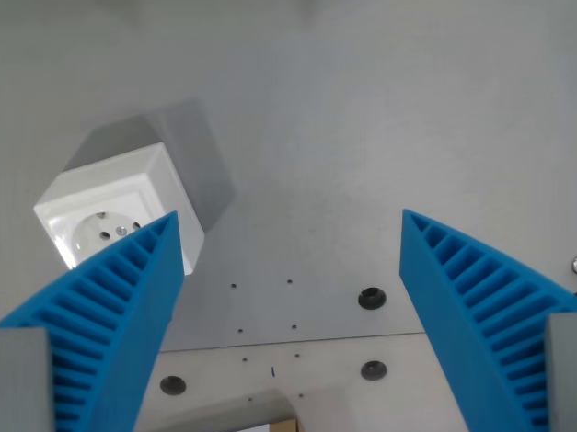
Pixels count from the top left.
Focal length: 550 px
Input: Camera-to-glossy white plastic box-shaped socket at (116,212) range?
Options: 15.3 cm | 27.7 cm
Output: 27.7 cm
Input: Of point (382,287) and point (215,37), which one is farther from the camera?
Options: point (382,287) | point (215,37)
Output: point (382,287)
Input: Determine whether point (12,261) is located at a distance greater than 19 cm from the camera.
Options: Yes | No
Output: Yes
